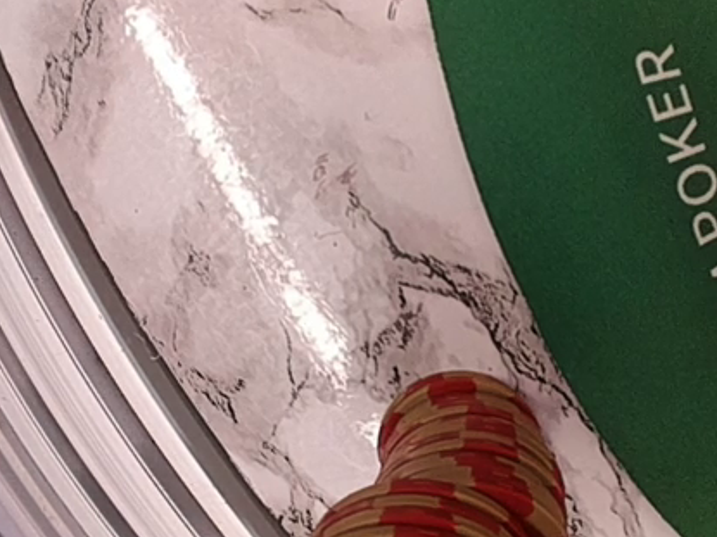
is pixel [443, 275] closer than 7 centimeters to the camera
No
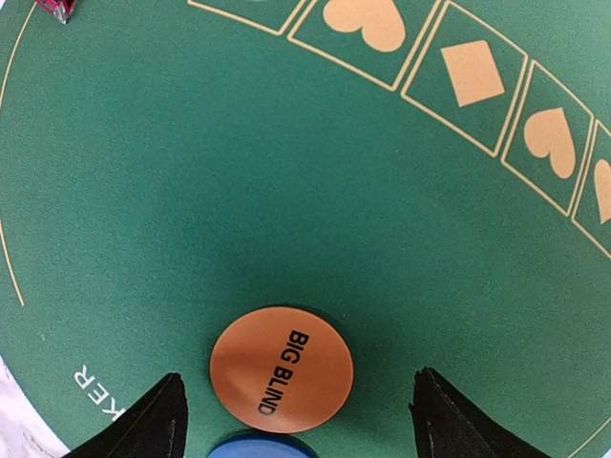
is pixel [293, 153] closer than 5.4 centimeters to the camera
No
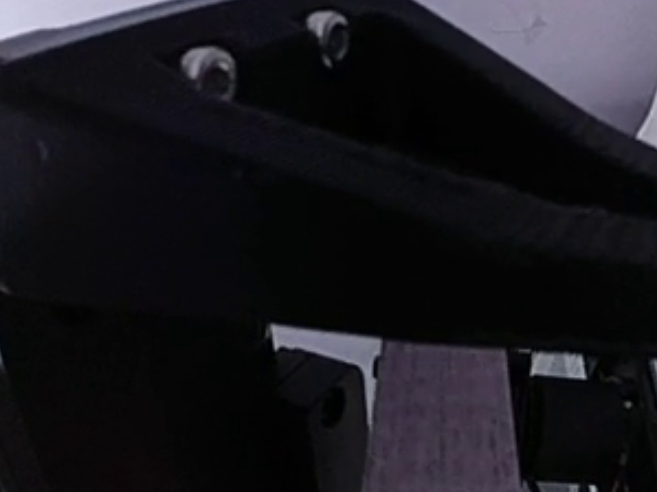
is pixel [179, 453] closer than 5.3 centimeters to the camera
No
